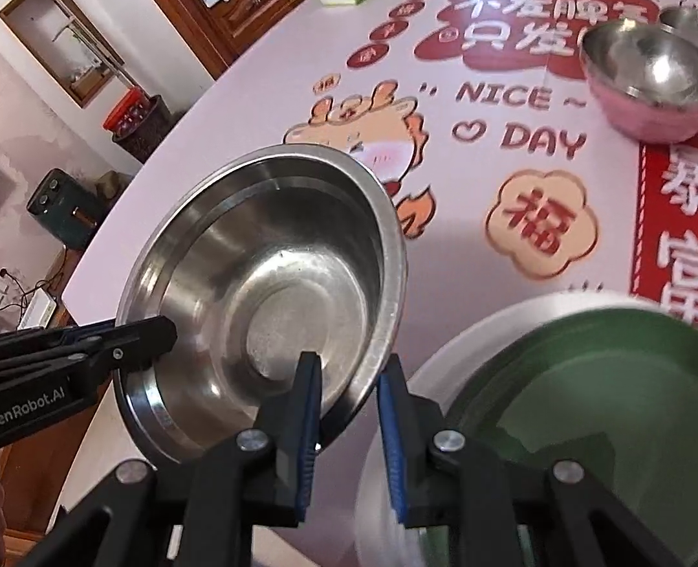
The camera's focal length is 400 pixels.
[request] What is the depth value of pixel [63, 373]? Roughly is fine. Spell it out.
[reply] Eleven centimetres.
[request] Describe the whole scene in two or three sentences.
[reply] Black robotic grippers are at a pale pink table decorated with cartoon artwork, Chinese characters and English words, with a shiny metal bowl tilted up in front of them. A green, round container sits at the lower right, and a pink bowl with a metallic interior is at the upper right. Beyond the table are a wooden door, a dark bin with something red on top and a dark green appliance.
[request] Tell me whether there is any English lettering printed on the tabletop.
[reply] Yes, there is.
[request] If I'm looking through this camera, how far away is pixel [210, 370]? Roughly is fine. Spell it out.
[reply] Nineteen centimetres.
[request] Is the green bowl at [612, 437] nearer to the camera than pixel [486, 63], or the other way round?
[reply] The green bowl at [612, 437].
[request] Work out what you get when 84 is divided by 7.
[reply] 12
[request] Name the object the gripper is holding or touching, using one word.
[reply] Bowl
